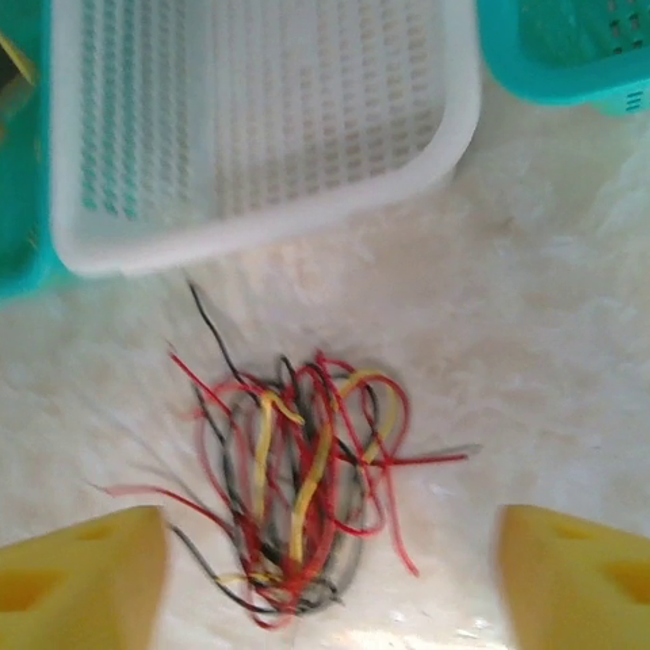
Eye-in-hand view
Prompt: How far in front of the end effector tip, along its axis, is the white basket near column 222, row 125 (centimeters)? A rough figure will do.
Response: Roughly 36 centimeters.

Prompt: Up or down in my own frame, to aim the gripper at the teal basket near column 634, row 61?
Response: Move the gripper up.

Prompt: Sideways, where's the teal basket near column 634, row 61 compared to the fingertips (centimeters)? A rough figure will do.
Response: Estimate: 10 centimeters right.

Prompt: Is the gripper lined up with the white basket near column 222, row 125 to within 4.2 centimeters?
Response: Nope.

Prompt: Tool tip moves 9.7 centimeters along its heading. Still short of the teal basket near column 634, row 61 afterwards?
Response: Yep.

